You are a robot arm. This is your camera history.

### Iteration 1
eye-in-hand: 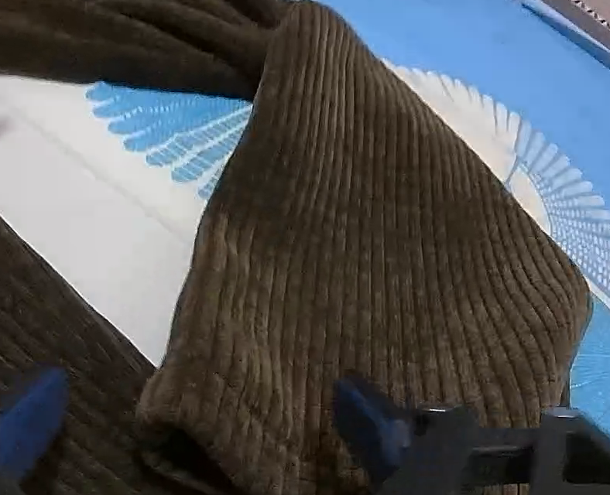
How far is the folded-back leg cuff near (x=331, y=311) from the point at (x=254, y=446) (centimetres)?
6.8 cm.

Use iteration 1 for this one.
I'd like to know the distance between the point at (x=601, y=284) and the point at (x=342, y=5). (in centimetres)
32.1 cm.

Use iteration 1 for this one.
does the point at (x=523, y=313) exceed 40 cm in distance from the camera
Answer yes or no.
No.


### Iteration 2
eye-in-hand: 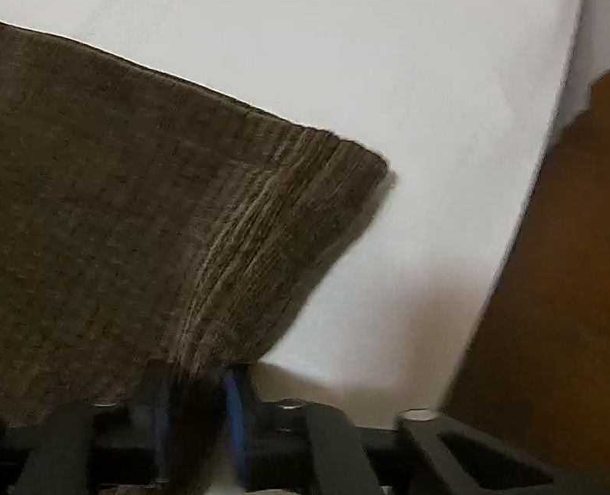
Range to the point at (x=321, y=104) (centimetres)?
21.6 cm.

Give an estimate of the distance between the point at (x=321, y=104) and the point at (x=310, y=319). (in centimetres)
8.5 cm.

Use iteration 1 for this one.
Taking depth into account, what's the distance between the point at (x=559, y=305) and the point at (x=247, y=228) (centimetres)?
13.2 cm.

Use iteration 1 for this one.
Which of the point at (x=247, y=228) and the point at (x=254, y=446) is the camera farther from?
The point at (x=247, y=228).


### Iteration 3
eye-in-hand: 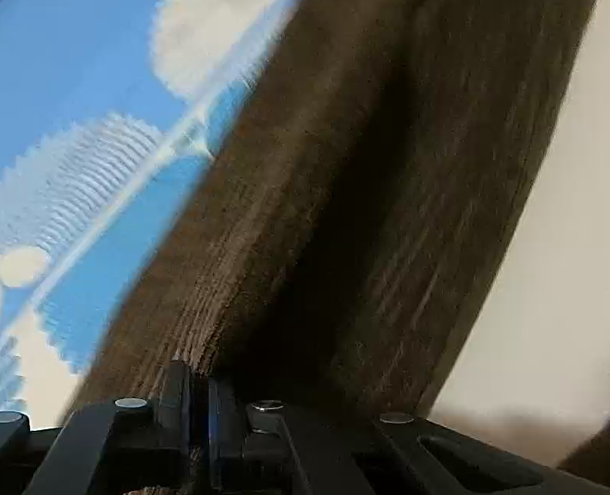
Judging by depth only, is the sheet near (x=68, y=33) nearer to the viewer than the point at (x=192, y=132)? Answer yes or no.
No.

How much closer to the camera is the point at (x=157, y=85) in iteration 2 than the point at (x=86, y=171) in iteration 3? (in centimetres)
11.7 cm.


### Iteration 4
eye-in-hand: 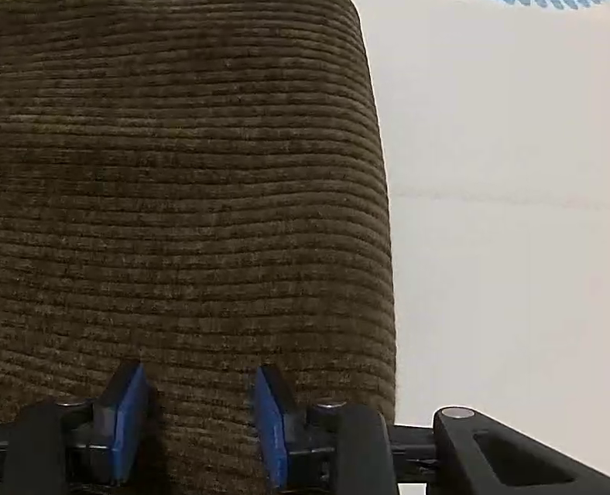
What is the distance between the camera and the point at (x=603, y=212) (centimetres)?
26.5 cm.

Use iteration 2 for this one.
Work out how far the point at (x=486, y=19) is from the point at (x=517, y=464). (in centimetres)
20.6 cm.

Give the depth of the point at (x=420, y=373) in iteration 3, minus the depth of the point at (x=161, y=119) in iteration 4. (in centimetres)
-5.9 cm.

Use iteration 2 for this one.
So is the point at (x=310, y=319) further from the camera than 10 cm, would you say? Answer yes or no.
Yes.

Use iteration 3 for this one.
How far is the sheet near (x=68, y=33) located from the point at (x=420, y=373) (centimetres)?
45.5 cm.

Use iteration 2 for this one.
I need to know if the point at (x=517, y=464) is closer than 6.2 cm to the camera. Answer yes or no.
No.

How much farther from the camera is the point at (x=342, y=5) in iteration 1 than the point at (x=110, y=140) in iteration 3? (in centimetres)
14.9 cm.

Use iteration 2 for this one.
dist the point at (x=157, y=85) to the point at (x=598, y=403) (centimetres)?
58.1 cm.

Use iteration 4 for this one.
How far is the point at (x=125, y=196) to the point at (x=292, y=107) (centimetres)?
7.5 cm.

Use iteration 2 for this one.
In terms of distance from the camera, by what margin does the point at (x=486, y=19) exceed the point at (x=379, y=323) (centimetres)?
4.8 cm.

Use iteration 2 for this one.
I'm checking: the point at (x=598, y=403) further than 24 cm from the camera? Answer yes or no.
Yes.

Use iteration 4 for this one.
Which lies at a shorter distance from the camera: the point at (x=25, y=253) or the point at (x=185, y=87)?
The point at (x=25, y=253).

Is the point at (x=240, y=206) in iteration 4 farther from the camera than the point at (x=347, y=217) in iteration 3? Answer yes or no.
Yes.

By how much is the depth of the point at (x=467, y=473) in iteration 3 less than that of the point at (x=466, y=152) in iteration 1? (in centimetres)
22.1 cm.

